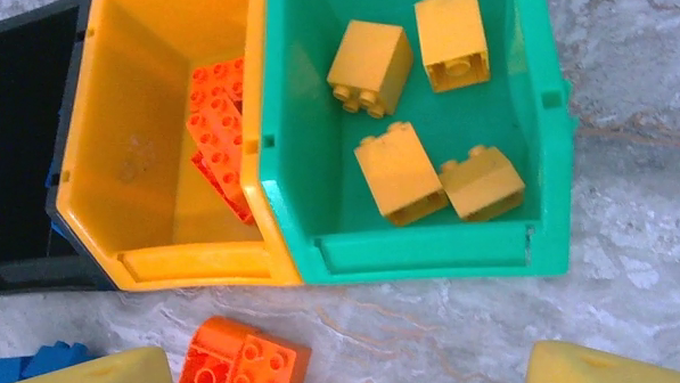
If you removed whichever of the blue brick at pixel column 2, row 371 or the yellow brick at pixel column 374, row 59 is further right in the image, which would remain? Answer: the blue brick
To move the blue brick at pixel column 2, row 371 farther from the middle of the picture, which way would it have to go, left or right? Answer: left
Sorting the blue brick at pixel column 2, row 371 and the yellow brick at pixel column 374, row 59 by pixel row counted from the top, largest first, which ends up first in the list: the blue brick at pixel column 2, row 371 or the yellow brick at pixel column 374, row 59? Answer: the blue brick
